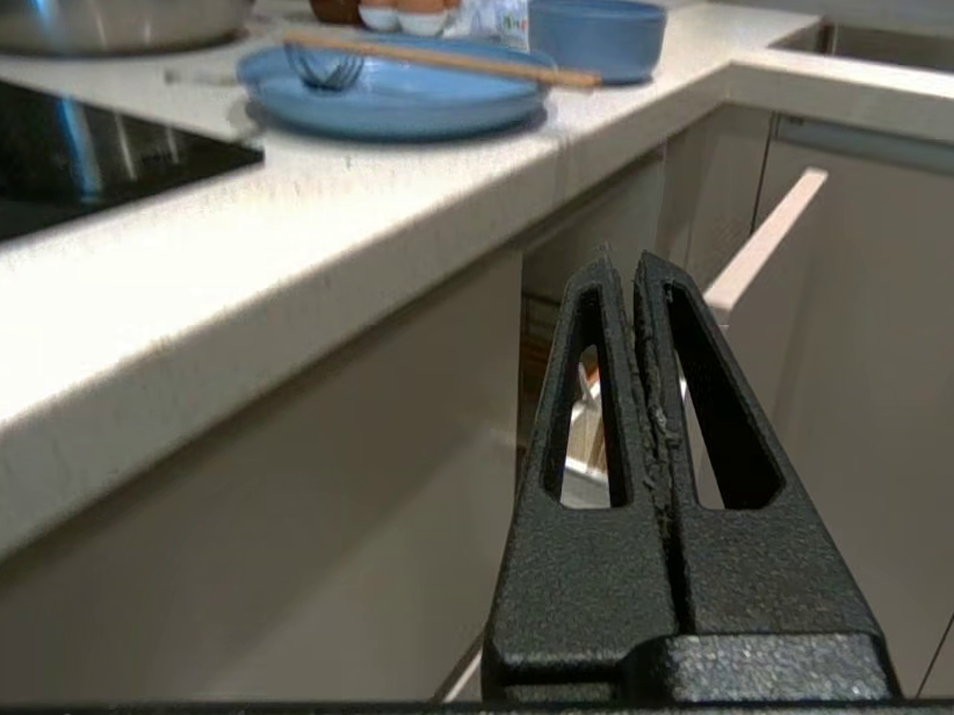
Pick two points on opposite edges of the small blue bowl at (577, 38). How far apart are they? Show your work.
True size: about 10.4 cm
Endpoints: (530, 35), (662, 45)
Size in the image = sqrt((662 - 530)^2 + (45 - 35)^2) = 132 px
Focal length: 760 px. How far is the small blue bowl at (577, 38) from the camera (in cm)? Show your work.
Distance from the camera = focal length * true size / size in the image = 760 * 10.4 / 132 = 59.9 cm
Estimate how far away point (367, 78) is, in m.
0.540
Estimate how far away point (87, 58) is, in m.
0.574
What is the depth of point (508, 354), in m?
0.539
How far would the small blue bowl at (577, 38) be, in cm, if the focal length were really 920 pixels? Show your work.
Distance from the camera = focal length * true size / size in the image = 920 * 10.4 / 132 = 72.5 cm
